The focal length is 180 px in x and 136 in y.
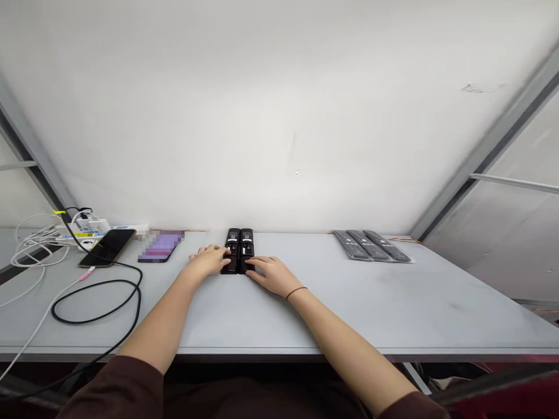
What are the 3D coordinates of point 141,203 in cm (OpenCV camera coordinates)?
(-43.0, -2.5, 51.0)

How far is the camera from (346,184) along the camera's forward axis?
0.57 m

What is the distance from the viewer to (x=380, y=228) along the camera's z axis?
2.369 ft

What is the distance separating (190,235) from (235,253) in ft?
0.62

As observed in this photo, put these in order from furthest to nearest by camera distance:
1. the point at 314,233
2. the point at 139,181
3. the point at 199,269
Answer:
the point at 314,233 → the point at 139,181 → the point at 199,269

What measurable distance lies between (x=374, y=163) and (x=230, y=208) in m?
0.43

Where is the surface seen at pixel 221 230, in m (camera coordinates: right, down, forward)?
(-0.196, 0.095, 0.594)

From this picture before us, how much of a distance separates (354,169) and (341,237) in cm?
27.5

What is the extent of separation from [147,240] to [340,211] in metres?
0.61

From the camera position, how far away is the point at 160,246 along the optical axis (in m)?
0.47

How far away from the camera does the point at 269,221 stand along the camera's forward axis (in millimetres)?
618

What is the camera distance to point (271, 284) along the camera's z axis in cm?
37.1

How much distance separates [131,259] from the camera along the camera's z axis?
417 mm

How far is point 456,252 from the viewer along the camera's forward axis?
740 millimetres

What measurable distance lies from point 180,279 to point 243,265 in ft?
0.55

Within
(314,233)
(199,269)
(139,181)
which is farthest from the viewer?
(314,233)

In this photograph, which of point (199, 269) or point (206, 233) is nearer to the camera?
point (199, 269)

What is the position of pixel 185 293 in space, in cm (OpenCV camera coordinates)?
(-16.0, 19.0, 28.7)

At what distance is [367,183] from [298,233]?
0.29 meters

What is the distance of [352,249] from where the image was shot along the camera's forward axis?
1.861ft

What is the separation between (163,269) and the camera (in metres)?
0.41
